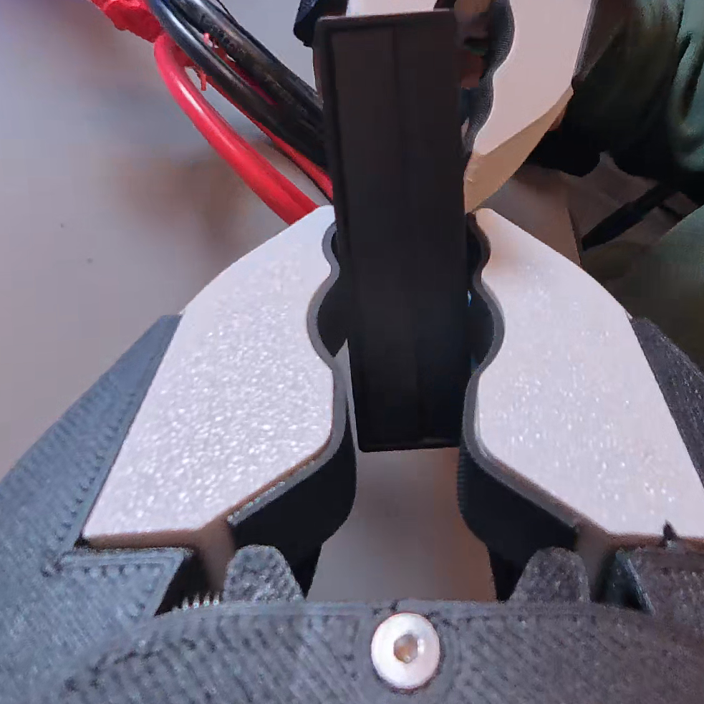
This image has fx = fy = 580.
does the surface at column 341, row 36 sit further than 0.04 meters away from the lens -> Yes
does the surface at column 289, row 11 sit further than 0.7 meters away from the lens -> No
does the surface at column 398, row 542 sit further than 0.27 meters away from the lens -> No
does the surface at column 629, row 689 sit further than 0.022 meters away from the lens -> Yes
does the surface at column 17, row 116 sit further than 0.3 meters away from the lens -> No
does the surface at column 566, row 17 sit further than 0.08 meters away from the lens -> Yes
